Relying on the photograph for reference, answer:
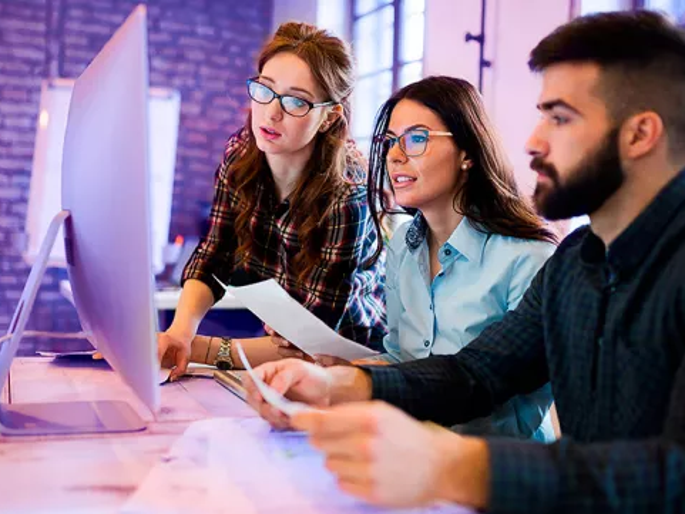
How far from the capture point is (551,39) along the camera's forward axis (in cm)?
102

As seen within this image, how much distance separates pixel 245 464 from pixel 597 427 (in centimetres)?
42

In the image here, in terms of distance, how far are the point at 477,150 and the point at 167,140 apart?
151 inches

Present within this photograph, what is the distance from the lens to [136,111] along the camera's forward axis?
2.80ft

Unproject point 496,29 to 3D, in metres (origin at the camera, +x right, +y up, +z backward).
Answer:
(0.53, 0.78, -2.91)

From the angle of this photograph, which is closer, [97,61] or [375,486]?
[375,486]

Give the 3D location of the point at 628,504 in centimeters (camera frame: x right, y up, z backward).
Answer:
(25, -21, -74)

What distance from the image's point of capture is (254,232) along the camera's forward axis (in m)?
1.94

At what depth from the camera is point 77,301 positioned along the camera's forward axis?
133 centimetres

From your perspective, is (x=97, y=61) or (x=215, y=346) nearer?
(x=97, y=61)

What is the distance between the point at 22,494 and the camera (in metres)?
0.86

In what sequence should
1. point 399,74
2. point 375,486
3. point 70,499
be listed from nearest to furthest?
1. point 375,486
2. point 70,499
3. point 399,74

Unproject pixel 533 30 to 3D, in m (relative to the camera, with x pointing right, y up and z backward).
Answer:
(0.62, 0.73, -2.75)

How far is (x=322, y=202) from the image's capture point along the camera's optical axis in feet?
6.00

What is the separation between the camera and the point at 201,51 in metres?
5.25

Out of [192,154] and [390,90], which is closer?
[390,90]

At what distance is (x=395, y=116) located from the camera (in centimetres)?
162

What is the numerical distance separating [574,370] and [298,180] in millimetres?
968

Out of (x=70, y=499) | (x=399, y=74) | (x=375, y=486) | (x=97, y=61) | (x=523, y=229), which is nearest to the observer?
(x=375, y=486)

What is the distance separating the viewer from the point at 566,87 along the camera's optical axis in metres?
0.99

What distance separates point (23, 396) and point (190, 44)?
4214mm

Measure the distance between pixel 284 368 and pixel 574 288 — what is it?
40 centimetres

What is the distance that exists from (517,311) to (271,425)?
403 millimetres
